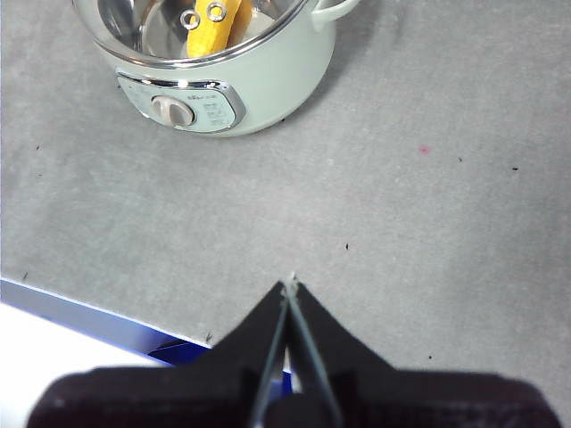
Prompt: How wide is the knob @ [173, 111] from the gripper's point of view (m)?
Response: 0.038

